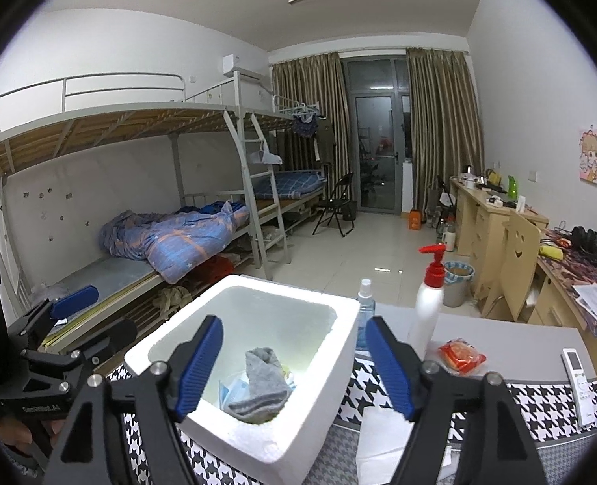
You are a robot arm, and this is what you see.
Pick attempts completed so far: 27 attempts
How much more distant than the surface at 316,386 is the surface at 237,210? 183 centimetres.
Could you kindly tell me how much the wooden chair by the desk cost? I'm sorry, but the photo can't show how much the chair cost.
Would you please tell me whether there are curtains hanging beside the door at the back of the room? Yes, curtains are hanging beside the door at the back of the room.
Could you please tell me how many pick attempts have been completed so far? 27 attempts
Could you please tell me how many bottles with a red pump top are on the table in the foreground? There is one bottle with a red pump top on the table.
